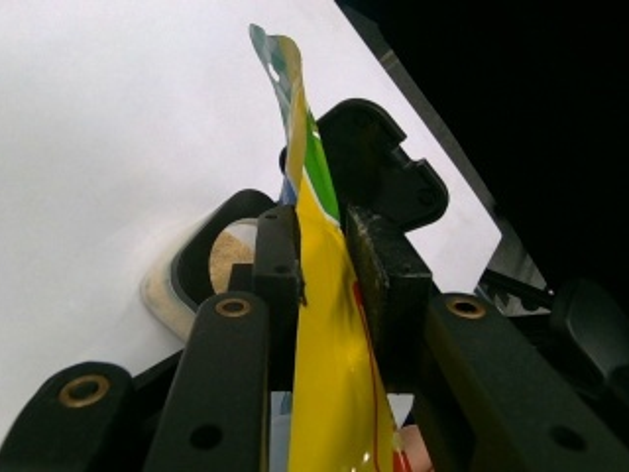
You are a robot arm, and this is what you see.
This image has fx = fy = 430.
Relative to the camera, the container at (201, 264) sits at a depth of 8 in.
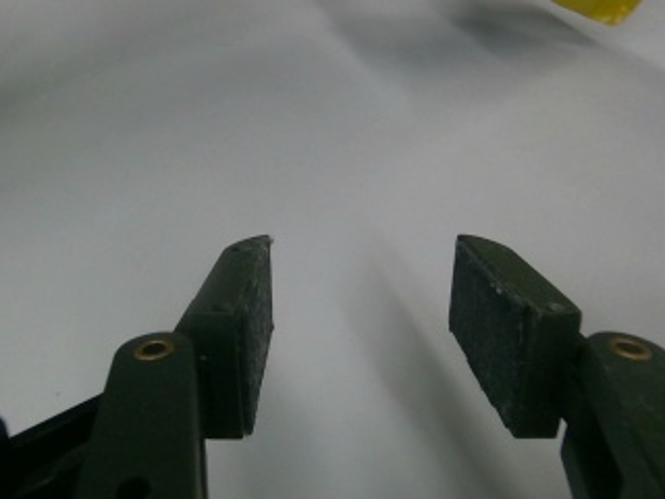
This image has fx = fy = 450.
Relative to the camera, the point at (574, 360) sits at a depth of 3 in.
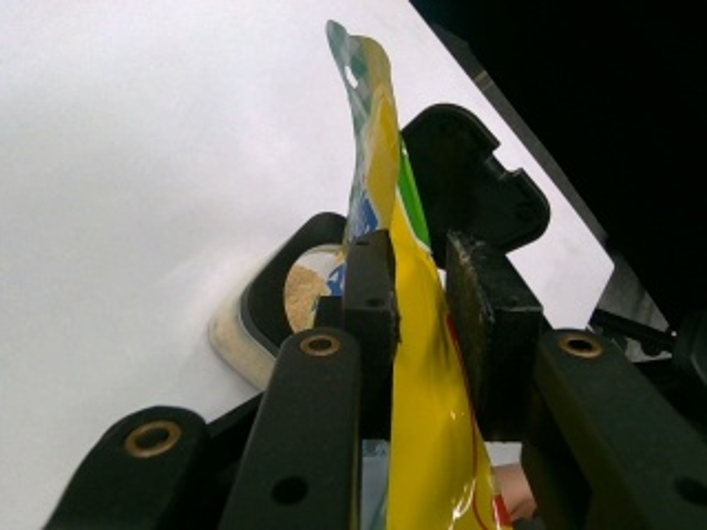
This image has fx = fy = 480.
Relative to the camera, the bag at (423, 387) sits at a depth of 4 in.
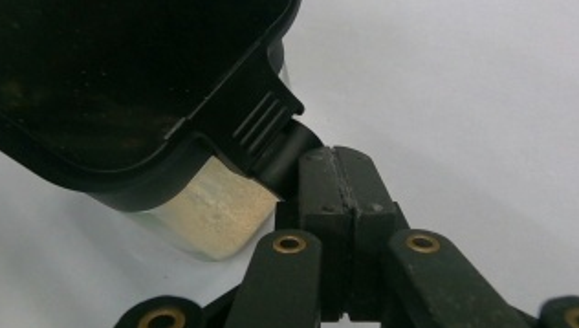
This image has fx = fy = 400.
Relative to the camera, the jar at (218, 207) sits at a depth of 7 in.
